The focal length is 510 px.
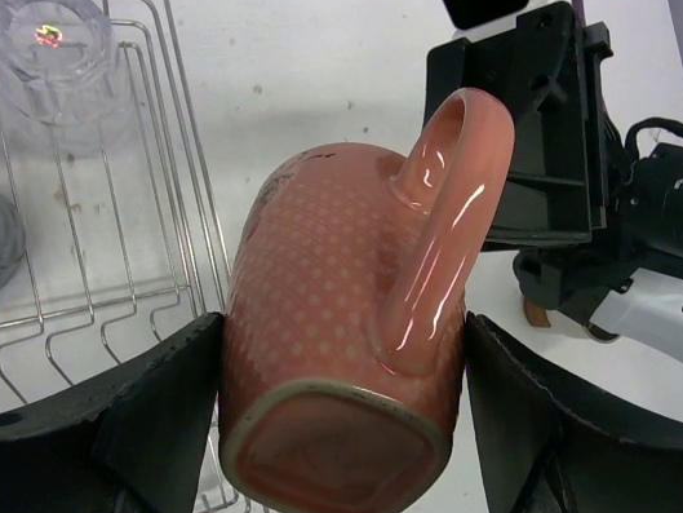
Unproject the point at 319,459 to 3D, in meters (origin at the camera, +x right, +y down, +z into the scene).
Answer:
(-0.005, 0.049, 0.122)

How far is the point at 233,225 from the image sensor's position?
437mm

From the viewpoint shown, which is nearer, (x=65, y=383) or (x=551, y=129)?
(x=551, y=129)

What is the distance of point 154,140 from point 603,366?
21.48 inches

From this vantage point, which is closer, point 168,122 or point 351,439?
point 351,439

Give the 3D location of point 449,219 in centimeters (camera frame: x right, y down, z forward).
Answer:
(2.5, -0.9, 11.5)

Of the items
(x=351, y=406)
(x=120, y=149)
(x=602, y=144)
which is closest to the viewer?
(x=351, y=406)

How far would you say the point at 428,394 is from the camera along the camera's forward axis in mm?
116

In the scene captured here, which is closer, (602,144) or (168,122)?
(602,144)

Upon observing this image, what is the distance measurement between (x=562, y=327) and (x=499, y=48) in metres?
0.36

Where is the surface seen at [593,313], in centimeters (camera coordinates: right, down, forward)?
(16.5, 3.7, 32.0)

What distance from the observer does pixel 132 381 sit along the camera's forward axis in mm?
100

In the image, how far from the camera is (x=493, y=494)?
0.11m

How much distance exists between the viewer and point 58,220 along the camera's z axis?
1.273ft

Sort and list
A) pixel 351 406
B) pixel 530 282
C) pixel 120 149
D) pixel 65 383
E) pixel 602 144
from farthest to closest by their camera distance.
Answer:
pixel 120 149, pixel 65 383, pixel 530 282, pixel 602 144, pixel 351 406

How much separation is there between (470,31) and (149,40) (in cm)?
28.4

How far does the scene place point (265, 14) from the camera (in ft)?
1.52

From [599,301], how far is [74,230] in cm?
37.8

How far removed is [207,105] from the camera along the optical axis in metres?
0.44

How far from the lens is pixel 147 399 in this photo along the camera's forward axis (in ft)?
0.33

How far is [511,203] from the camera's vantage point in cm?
19.1

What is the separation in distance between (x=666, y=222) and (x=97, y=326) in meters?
0.39

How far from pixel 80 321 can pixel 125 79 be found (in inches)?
7.65
